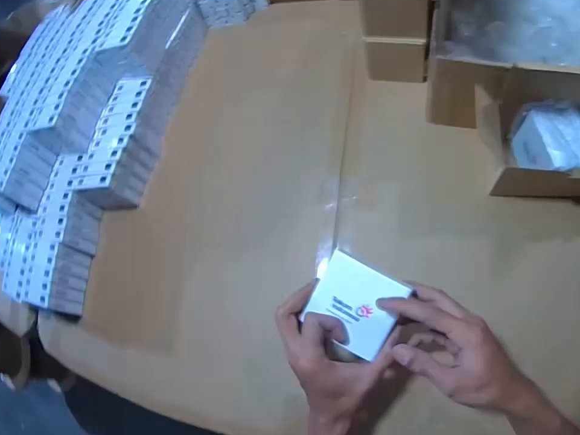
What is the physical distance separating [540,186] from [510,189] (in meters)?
0.045

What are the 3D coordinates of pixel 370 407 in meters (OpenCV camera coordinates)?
(0.086, 0.243, 0.422)

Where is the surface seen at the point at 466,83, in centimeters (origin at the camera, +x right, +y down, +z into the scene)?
(22.2, -17.1, 41.6)

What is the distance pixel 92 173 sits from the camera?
556 mm

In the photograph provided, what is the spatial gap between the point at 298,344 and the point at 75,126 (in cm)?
49.7

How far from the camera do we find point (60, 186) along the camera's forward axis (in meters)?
0.574

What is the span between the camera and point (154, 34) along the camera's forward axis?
56.0 centimetres

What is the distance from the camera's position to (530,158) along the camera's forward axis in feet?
1.333

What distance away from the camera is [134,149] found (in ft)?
1.877

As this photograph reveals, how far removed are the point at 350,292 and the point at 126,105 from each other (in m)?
0.484

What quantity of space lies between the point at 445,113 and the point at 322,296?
28.5cm

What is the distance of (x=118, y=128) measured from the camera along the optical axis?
56.9 centimetres

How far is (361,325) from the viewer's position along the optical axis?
352mm

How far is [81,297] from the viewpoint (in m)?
0.593

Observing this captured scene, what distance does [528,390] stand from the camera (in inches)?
10.37

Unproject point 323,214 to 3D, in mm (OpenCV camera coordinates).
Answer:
(48, -5, 530)

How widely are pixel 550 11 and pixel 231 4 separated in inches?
23.93
